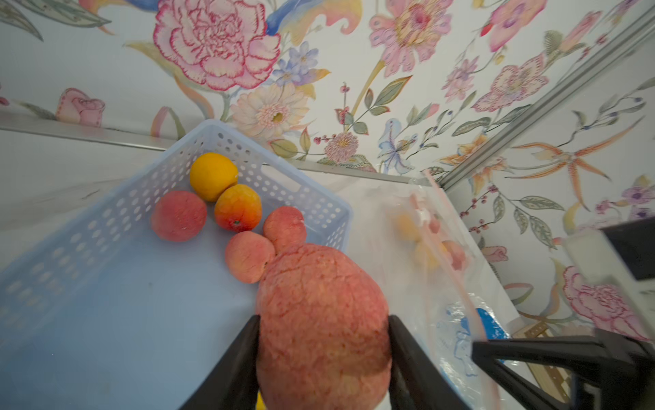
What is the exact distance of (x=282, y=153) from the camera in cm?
50.7

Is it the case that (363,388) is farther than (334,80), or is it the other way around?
(334,80)

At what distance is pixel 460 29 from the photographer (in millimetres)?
409

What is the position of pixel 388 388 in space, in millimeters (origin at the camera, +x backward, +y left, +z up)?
(-86, -24, -66)

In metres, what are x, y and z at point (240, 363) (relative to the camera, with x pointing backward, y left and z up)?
(-0.069, 0.025, -0.046)

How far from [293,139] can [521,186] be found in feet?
2.14

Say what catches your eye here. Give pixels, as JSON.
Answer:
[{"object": "blue basket", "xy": [248, 133]}]

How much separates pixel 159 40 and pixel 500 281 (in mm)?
928

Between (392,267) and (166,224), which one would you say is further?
(392,267)

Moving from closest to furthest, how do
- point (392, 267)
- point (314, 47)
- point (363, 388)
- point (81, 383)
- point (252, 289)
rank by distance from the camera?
point (363, 388) < point (81, 383) < point (252, 289) < point (314, 47) < point (392, 267)

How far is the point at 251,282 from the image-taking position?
0.28m

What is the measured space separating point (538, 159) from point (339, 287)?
0.81 m

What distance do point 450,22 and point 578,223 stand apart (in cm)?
54.7

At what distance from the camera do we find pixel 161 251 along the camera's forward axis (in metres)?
0.28

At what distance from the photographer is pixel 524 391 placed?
6.59 inches

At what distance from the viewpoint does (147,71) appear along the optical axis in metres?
0.32

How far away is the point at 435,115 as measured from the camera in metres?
0.57

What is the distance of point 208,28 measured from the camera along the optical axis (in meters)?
0.30
